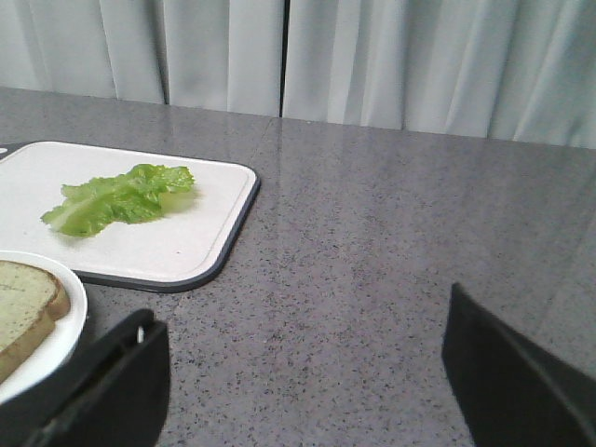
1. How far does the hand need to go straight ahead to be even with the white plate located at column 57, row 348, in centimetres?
16
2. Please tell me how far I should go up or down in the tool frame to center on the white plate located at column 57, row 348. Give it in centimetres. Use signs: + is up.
-13
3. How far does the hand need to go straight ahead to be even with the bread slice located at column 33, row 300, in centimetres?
19
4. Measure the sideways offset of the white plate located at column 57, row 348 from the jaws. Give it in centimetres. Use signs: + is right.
-17
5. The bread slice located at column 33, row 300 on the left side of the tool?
yes
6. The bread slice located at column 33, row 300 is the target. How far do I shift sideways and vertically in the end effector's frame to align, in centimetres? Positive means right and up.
(-19, -10)
